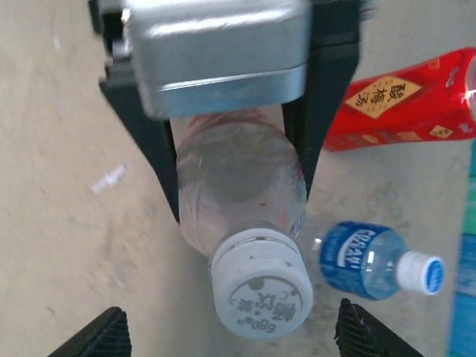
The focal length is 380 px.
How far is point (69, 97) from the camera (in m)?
0.294
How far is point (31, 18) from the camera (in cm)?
27.8
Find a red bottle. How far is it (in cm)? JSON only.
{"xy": [447, 98], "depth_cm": 28.3}
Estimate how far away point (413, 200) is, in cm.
52.9
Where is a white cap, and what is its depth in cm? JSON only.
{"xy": [262, 288], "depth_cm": 10.7}
